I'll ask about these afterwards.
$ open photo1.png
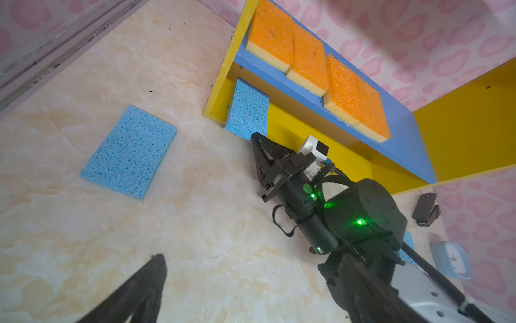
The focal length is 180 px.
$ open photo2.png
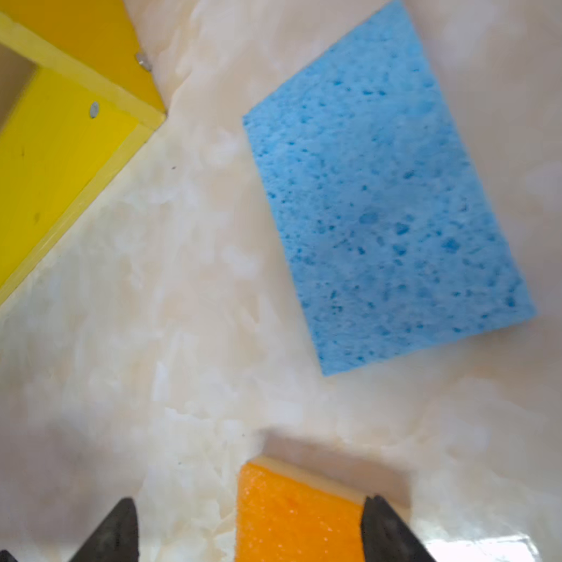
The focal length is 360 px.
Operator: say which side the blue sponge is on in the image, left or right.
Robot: right
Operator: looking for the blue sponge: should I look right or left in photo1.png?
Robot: left
